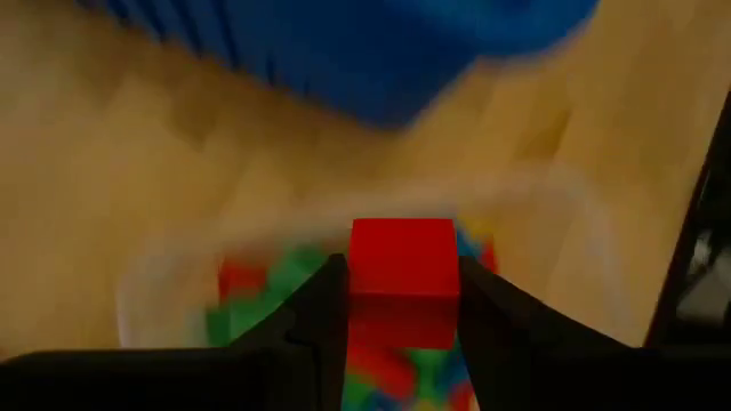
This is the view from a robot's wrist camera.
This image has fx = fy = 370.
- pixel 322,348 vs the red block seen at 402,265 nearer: pixel 322,348
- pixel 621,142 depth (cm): 39
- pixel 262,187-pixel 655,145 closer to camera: pixel 262,187
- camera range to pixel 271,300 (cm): 28
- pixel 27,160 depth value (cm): 30
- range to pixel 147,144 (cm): 31
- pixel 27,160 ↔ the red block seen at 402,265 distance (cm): 35
